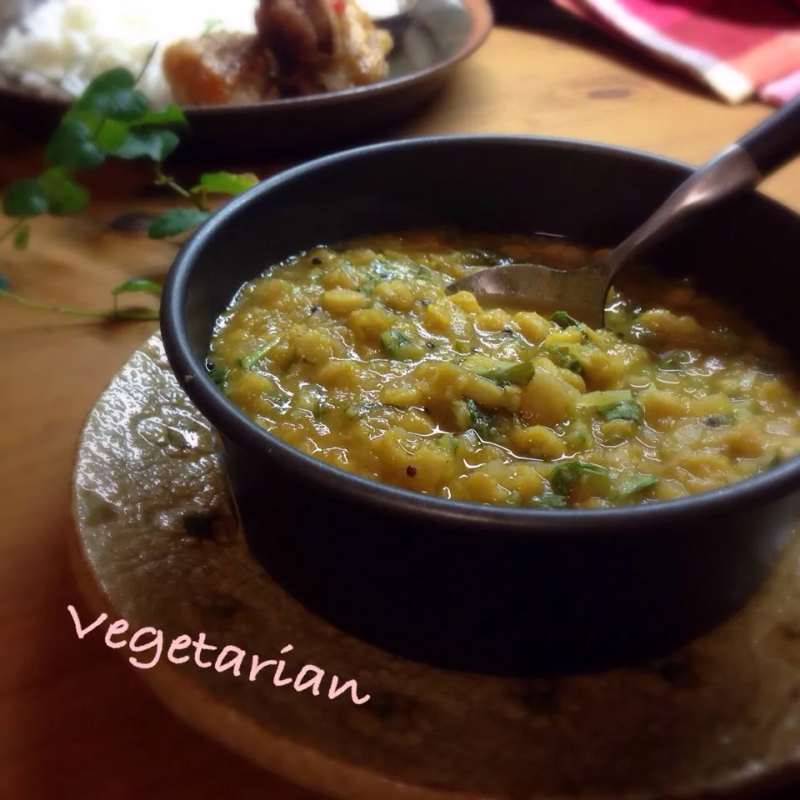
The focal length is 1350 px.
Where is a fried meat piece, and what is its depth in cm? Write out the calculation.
Pixel: (220, 70)
Edges: (162, 67), (276, 72)
Span in the image = √((276 − 162)² + (72 − 67)²) = 114 px
Actual span ≈ 4.6 cm
Distance = focal length × actual span ÷ span in the image = 1350 × 4.6 ÷ 114 = 54.5 cm
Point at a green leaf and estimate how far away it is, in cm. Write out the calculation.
Pixel: (114, 97)
Edges: (83, 92), (148, 102)
Span in the image = √((148 − 83)² + (102 − 92)²) = 66 px
Actual span ≈ 2.3 cm
Distance = focal length × actual span ÷ span in the image = 1350 × 2.3 ÷ 66 = 47.0 cm
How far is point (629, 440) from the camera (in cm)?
34.7
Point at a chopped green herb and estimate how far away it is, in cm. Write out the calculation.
Pixel: (509, 373)
Edges: (478, 374), (535, 371)
Span in the image = √((535 − 478)² + (374 − 371)²) = 57 px
Actual span ≈ 1.5 cm
Distance = focal length × actual span ÷ span in the image = 1350 × 1.5 ÷ 57 = 35.5 cm
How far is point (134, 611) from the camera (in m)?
0.328
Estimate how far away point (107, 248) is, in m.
0.485
